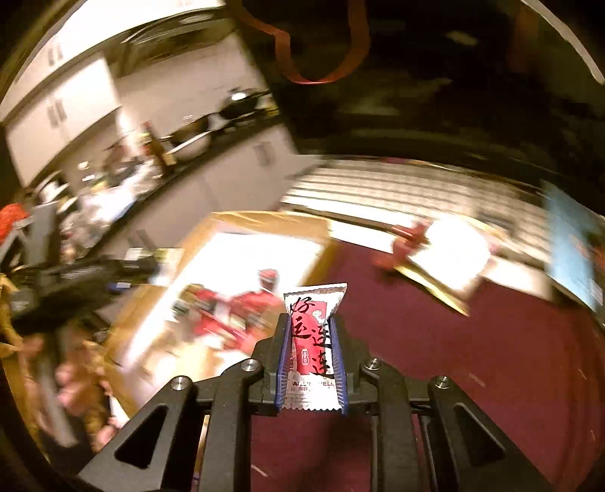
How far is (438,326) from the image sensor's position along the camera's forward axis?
18.8cm

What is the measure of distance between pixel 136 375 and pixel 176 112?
1533 mm

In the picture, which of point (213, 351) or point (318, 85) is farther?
point (318, 85)

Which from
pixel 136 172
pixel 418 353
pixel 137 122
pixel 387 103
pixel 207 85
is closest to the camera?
pixel 418 353

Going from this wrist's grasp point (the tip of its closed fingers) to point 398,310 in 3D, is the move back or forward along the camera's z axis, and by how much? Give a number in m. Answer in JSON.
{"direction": "forward", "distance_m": 0.085}

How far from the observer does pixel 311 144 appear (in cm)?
42.0

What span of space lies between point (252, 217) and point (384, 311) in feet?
0.786

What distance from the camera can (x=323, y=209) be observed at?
0.334 m

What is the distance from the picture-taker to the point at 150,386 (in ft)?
0.674

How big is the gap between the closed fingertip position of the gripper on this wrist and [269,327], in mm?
103

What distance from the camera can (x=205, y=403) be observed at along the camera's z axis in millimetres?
62

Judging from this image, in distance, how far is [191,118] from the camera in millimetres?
1186

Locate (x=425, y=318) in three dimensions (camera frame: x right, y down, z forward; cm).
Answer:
(11.2, 5.6, 19.9)

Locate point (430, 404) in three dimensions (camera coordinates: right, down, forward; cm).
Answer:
(4.1, 4.9, 5.9)

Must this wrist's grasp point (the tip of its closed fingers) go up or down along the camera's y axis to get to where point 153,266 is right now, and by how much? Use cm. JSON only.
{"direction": "up", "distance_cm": 2.9}

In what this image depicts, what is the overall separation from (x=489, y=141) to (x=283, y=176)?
1201 mm

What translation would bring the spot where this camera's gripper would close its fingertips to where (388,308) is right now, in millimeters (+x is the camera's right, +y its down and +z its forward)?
(79, 12, 91)

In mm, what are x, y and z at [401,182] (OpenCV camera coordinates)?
(136, -113, 308)

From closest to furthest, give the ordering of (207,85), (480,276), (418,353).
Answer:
1. (418,353)
2. (480,276)
3. (207,85)

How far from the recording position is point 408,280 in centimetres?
23.5

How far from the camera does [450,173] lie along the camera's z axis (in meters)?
0.281

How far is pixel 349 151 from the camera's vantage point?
0.387 m

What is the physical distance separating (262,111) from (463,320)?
64.58 inches

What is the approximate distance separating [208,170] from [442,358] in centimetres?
109.7

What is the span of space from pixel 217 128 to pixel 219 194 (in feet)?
1.763

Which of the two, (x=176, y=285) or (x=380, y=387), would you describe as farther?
(x=176, y=285)
